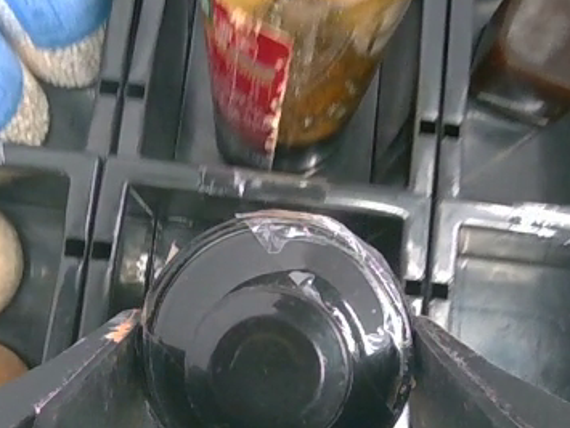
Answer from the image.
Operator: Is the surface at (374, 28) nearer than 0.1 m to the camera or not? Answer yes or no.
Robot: no
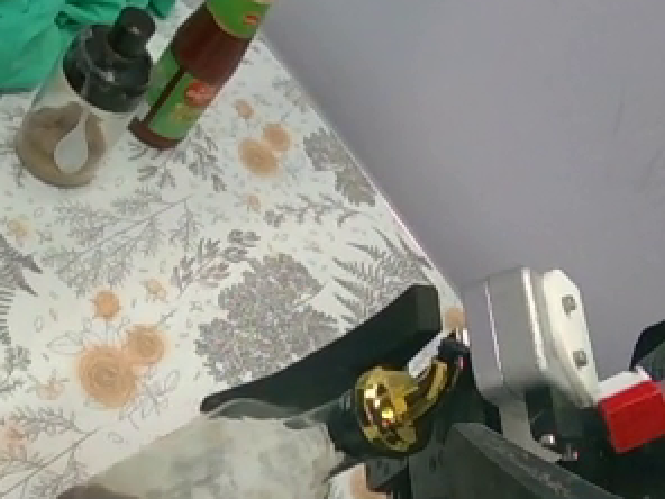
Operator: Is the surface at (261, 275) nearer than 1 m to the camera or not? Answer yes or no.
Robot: yes
